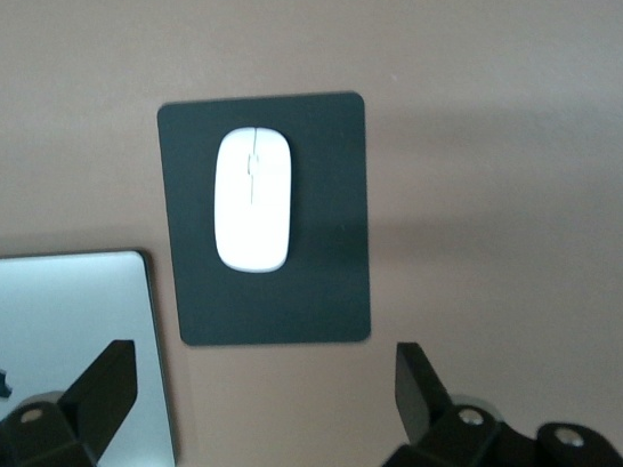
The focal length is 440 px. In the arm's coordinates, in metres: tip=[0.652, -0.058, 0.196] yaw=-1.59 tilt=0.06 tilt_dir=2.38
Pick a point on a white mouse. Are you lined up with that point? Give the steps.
White mouse: at (252, 159)
Going straight down, the gripper lands at: (291, 240)
Gap right in the image ≈ -0.027 m
Gap up in the image ≈ 0.068 m
Image right, in the arm's axes = (cos(yaw), sin(yaw)) = (cos(-1.59), sin(-1.59)) = (-0.019, -1.000)
Image up, in the arm's axes = (-sin(yaw), cos(yaw)) = (1.000, -0.019)
Move = gap right × image right + gap up × image up = -0.027 × (-0.019, -1.000) + 0.068 × (1.000, -0.019) = (0.069, 0.026) m
Goal = tip + move = (0.652, -0.058) + (0.069, 0.026) = (0.721, -0.032) m
Distance to move = √(0.069² + 0.026²) = 0.074 m
Lined up (within 0.02 m)? 0.074 ≥ 0.02, so no
